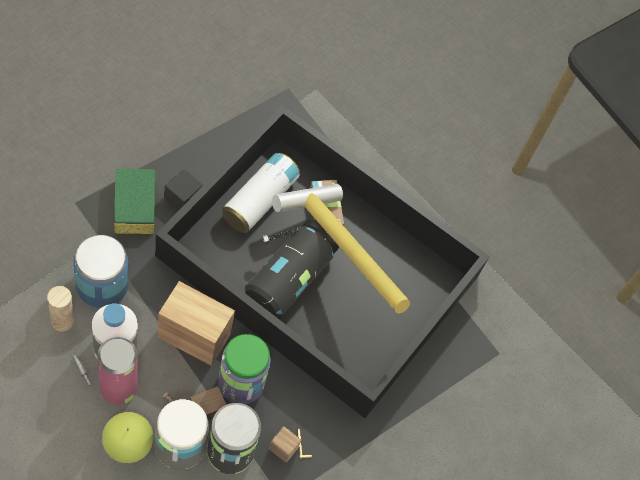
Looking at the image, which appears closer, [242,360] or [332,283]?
[242,360]

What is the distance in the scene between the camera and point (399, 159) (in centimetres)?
290.8

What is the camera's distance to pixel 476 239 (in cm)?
284.0

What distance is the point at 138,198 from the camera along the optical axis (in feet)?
6.264

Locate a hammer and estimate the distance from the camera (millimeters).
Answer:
(341, 237), 1841 millimeters

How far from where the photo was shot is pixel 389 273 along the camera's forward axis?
1949 millimetres

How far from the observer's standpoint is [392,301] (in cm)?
174.9

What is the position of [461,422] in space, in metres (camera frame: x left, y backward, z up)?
(-0.208, -1.859, -0.268)

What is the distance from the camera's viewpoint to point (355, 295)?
6.316 feet

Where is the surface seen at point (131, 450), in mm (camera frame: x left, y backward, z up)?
(256, -1720, -286)

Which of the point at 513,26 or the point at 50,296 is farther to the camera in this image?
the point at 513,26

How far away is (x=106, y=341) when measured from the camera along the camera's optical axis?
1703 millimetres

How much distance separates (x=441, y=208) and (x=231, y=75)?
0.580 meters

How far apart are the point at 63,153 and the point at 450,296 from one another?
4.056 feet

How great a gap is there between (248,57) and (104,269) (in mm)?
1289

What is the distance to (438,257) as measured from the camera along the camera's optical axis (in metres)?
1.973

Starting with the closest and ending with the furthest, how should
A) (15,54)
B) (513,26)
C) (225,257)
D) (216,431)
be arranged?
(216,431) < (225,257) < (15,54) < (513,26)

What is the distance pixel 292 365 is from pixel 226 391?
0.118m
